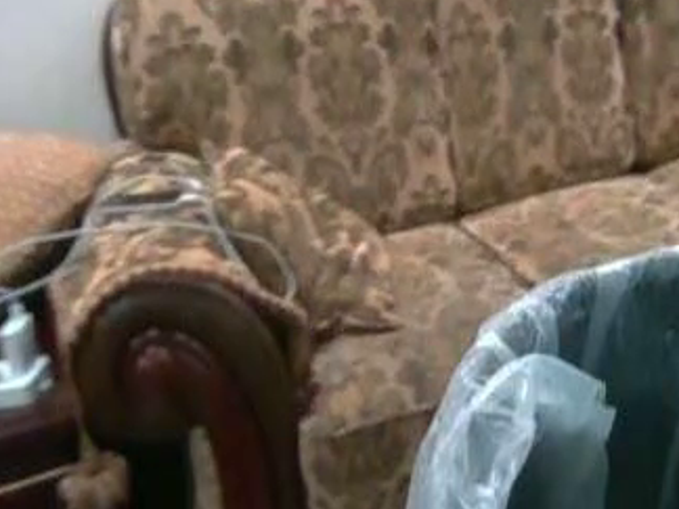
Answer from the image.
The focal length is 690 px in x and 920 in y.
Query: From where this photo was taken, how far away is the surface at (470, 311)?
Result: approximately 132.5 cm
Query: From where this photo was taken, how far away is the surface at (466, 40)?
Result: approximately 178.5 cm
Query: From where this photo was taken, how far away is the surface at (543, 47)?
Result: approximately 182.0 cm
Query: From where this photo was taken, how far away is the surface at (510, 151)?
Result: approximately 181.3 cm
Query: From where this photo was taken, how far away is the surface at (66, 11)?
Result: approximately 183.2 cm
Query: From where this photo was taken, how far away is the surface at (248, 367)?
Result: approximately 113.5 cm
